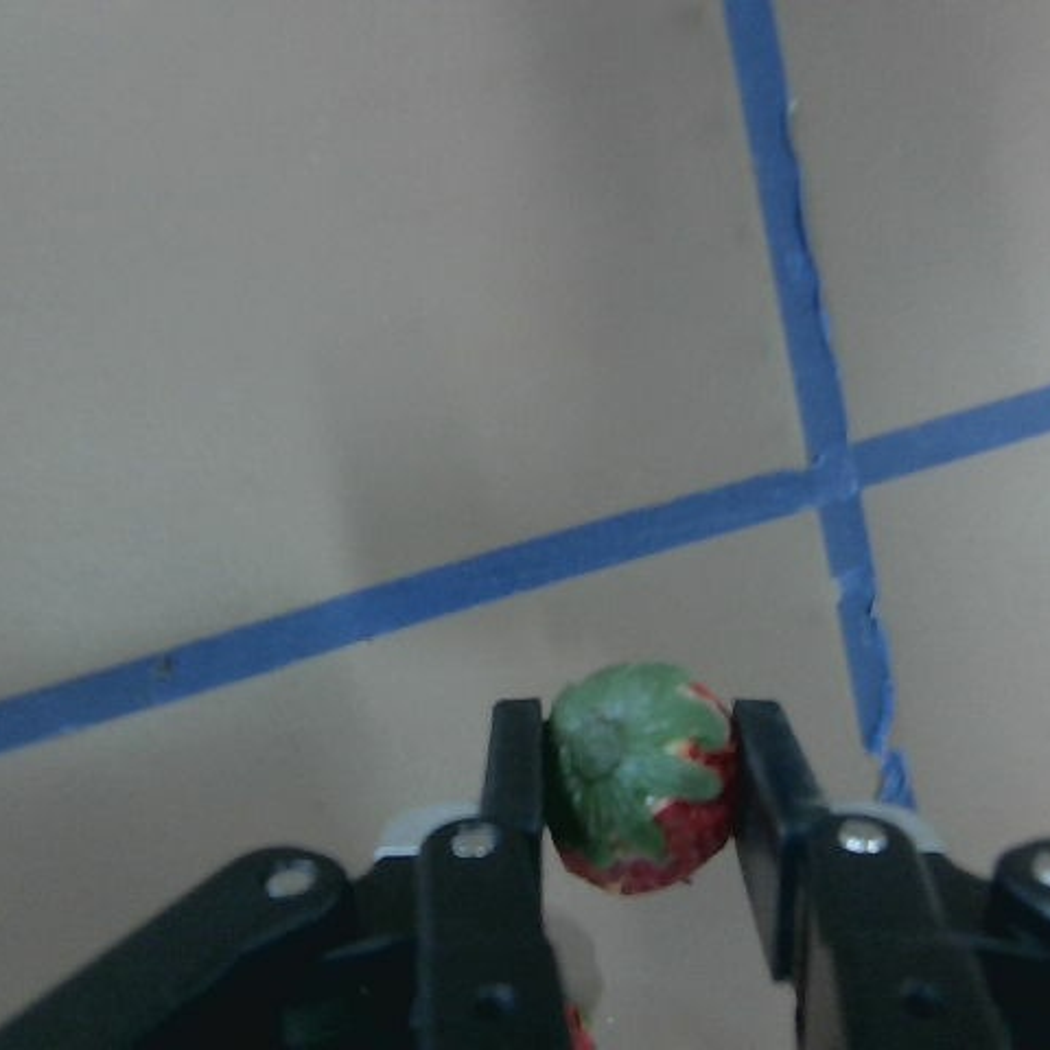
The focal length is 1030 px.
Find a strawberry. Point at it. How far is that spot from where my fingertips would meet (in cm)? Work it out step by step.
Where the fingertips would meet: pixel (640, 770), depth ≈ 15.9 cm
Strawberry: pixel (644, 753), depth ≈ 14.5 cm
Ahead = object depth - fingertip depth = 14.5 - 15.9 = -1.4 cm
Right of the fingertips ≈ 0.0 cm
Down from the fingertips ≈ -0.6 cm
Total distance = sqrt(ahead^2 + right^2 + down^2) = sqrt((-1.4)^2 + 0.0^2 + (-0.6)^2) = 1.5 cm
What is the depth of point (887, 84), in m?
0.216
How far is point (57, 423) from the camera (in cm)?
20.6
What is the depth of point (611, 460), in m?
0.221
